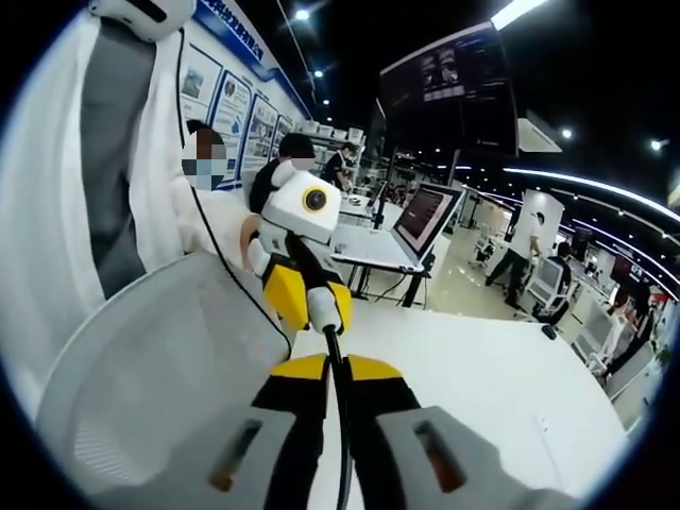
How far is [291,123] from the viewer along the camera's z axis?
3.53 metres

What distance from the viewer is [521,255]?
251.4cm

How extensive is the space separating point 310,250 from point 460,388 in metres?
0.45

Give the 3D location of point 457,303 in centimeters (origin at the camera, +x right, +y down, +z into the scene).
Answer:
(140.3, 57.8, 236.5)

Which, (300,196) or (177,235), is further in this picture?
(177,235)

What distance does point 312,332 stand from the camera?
0.48m

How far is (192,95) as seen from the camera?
1.06 metres

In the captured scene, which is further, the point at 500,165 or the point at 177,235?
the point at 500,165

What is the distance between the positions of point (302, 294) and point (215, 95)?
6.883 ft

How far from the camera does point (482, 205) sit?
4.68 m

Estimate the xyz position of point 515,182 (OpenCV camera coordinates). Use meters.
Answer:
(4.403, -1.821, 4.088)

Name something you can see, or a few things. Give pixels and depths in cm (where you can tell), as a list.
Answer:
- cable (334, 345)
- gland (322, 311): 14.3 cm

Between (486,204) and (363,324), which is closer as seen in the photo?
(363,324)

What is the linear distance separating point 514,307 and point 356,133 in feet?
13.83

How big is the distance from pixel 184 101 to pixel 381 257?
170.2 centimetres

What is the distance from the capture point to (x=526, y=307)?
2344 millimetres

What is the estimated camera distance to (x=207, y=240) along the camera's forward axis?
0.831 ft

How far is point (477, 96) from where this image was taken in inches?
14.17
